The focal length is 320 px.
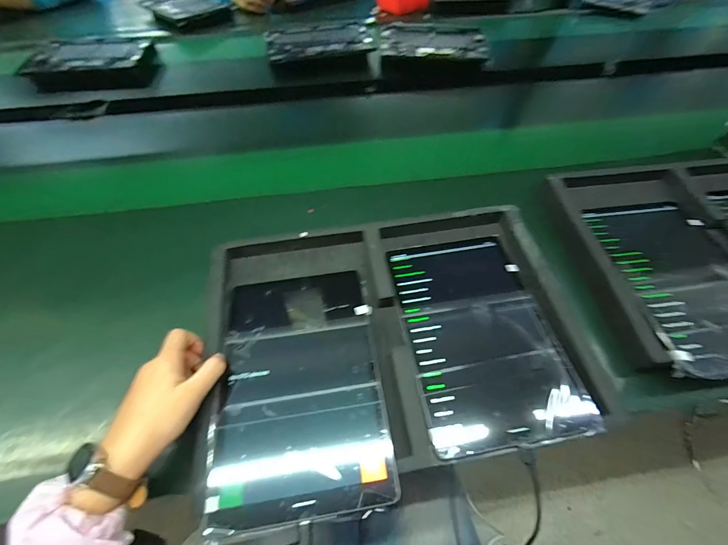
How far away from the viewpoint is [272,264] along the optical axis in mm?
438

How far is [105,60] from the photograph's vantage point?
2.320ft

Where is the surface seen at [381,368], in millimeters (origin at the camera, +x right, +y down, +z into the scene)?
(20, 105, 345)

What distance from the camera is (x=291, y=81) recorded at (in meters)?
0.823

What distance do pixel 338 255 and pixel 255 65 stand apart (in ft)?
2.595

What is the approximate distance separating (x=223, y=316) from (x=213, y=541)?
0.211 m

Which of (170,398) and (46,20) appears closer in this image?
(170,398)

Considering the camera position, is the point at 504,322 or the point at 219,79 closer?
the point at 504,322

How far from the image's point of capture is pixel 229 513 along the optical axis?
27.1 centimetres

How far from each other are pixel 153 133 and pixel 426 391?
909 mm

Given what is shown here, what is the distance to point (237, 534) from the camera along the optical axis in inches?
10.55

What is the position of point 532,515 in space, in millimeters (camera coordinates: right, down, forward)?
(472, 683, 882)

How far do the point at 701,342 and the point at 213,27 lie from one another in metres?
1.230

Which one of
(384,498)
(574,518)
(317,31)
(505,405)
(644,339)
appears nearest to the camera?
(384,498)

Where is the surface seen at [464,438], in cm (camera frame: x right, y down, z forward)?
(9.7, 16.0, 30.3)

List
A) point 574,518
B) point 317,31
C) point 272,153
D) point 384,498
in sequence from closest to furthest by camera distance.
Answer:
point 384,498
point 272,153
point 317,31
point 574,518

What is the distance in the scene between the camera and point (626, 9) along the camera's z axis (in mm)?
894

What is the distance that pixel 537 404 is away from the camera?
0.324m

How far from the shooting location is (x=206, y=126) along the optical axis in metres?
0.878

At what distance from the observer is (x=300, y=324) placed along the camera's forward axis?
2.642ft

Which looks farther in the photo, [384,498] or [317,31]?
[317,31]

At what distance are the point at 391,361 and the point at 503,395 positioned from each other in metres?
0.119

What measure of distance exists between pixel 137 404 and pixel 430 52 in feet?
2.812
